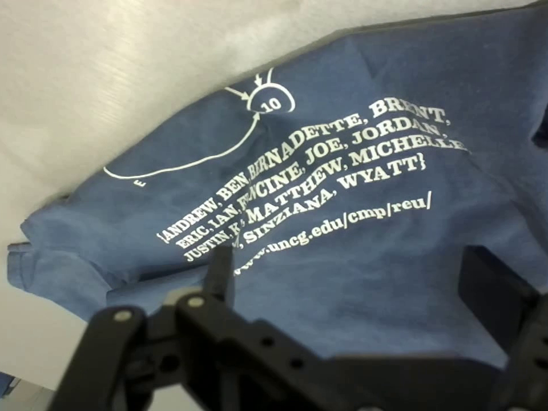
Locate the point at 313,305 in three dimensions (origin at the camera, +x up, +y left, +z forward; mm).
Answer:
(-89, -35, 375)

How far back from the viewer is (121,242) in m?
0.37

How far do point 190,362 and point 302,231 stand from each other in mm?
203

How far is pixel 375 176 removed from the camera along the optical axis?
27.8 cm

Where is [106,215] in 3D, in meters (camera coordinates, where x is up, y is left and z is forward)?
(-0.008, 0.138, 0.342)

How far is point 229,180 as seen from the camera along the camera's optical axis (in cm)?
30.5

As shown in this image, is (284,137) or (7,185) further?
(7,185)

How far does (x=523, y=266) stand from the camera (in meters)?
0.27

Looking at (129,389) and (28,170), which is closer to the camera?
(129,389)

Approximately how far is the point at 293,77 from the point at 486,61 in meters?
0.10

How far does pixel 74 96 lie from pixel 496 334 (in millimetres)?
289

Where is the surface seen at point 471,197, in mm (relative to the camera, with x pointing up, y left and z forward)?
(5, -124, 267)

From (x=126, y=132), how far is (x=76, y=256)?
15.4cm

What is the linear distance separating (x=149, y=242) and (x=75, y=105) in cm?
12.8

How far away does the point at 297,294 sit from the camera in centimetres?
36.9

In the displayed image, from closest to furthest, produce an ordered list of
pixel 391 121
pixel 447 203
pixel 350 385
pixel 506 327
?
pixel 350 385 < pixel 506 327 < pixel 391 121 < pixel 447 203

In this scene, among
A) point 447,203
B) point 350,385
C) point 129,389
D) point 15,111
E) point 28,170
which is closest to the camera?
point 350,385

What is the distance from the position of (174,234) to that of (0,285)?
264 millimetres

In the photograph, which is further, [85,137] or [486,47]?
[85,137]

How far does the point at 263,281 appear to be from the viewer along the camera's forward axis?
36.7cm

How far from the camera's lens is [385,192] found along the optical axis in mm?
285

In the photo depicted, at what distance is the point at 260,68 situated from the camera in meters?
0.26

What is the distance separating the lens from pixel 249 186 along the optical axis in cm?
30.1
